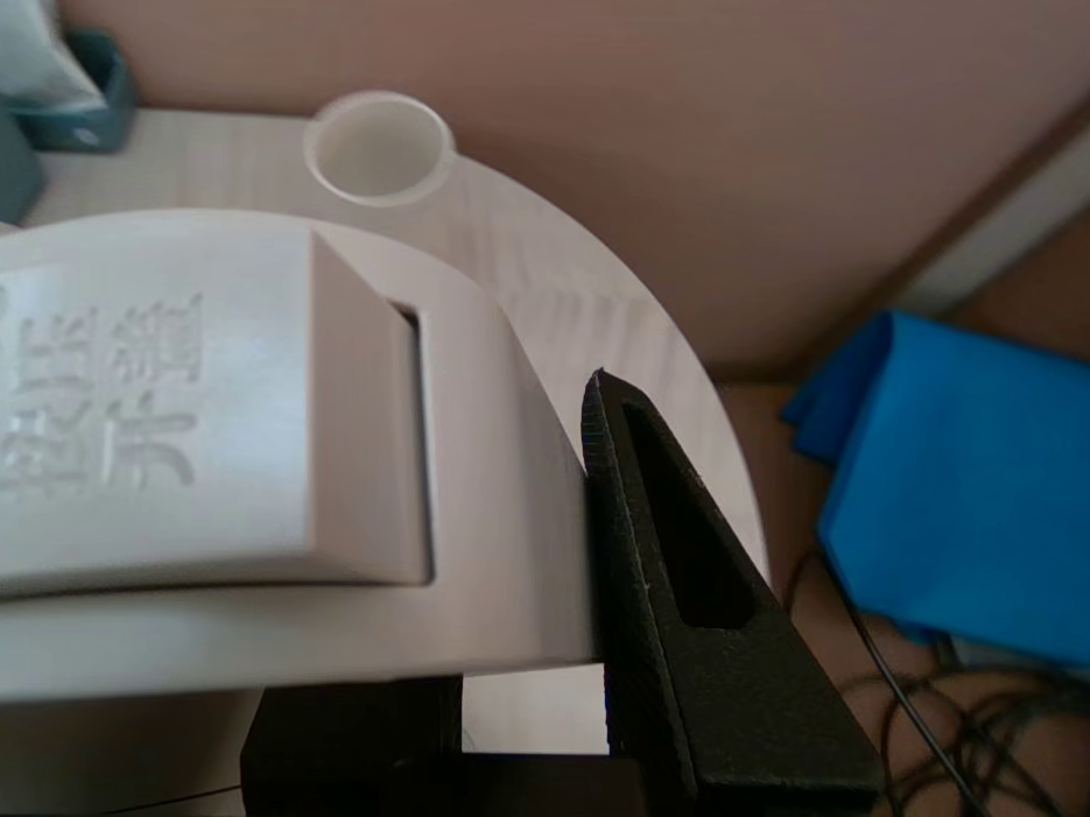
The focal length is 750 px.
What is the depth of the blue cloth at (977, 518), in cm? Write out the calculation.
True span ≈ 24.3 cm
Edge pixels: (947, 631), (1024, 347)
Span in the image = √((1024 − 947)² + (631 − 347)²) = 294 px
Distance from the camera = focal length × true span ÷ span in the image = 750 × 24.3 ÷ 294 = 62.0 cm
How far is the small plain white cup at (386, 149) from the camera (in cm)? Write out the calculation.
True span ≈ 7.8 cm
Edge pixels: (304, 149), (455, 149)
Span in the image = 455 − 304 = 151 px
Distance from the camera = focal length × true span ÷ span in the image = 750 × 7.8 ÷ 151 = 38.7 cm
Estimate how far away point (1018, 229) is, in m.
0.569
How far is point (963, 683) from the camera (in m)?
0.642
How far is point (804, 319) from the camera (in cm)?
74.9
